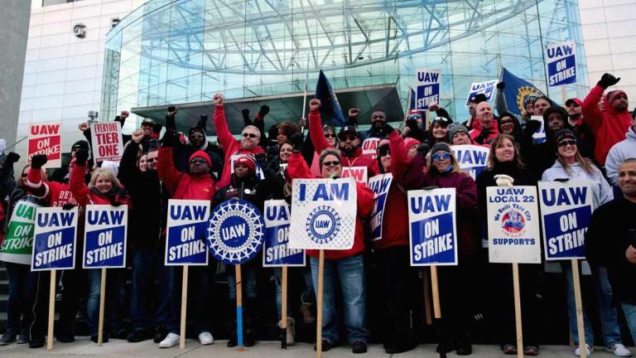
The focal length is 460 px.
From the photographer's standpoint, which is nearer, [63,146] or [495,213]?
[495,213]

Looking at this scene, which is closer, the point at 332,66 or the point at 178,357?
the point at 178,357

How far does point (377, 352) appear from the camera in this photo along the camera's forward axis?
4203mm

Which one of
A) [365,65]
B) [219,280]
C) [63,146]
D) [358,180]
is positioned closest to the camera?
[358,180]

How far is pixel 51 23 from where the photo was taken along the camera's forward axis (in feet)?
85.7

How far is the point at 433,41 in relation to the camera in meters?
16.8

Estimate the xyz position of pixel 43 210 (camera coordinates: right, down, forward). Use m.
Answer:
(-3.05, 0.34, 5.09)

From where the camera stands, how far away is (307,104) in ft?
52.2

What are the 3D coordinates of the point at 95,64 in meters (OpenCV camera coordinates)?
(-12.01, -6.19, 24.75)

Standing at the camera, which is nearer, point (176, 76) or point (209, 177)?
point (209, 177)

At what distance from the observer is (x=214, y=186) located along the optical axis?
17.7ft

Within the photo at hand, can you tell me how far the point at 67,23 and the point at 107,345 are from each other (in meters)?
26.3

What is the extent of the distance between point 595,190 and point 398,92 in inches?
483

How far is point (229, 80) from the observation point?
58.7 feet

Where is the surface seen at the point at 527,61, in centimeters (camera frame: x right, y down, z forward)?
(774, -432, 1689)

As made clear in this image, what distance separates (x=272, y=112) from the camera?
17.8m

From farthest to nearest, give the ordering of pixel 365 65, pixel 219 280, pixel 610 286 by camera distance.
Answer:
pixel 365 65 → pixel 219 280 → pixel 610 286

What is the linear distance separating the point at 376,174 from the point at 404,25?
13.1 m

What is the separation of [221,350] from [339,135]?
2695 millimetres

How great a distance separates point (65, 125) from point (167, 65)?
9564 millimetres

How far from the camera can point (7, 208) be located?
5.53 metres

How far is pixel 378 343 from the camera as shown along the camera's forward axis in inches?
182

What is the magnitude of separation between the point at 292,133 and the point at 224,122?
38.3 inches
